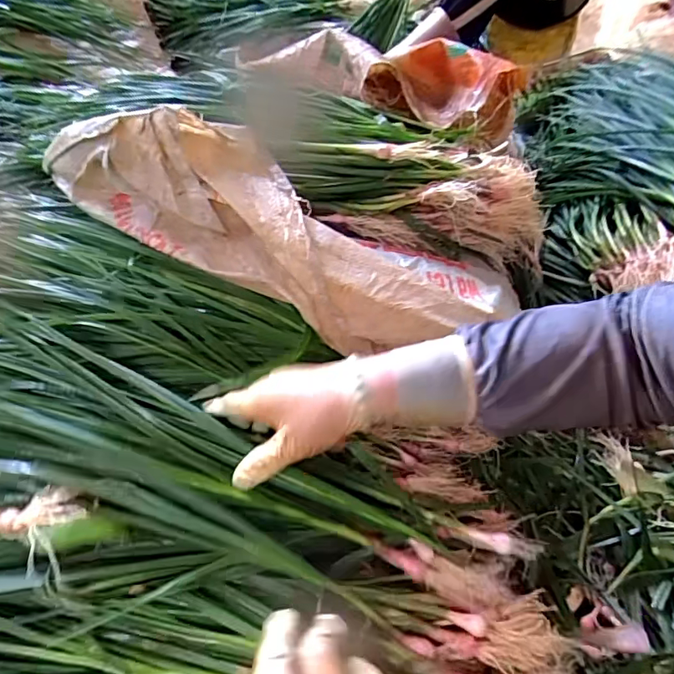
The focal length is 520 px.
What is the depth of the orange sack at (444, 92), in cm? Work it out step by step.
Endpoints: (379, 63), (514, 111)
True size ≈ 20.8 cm
Size in pixels = √((514 − 379)² + (111 − 63)²) = 143 px
Distance from the camera = focal length × true size ÷ size in pixels = 520 × 20.8 ÷ 143 = 75.6 cm
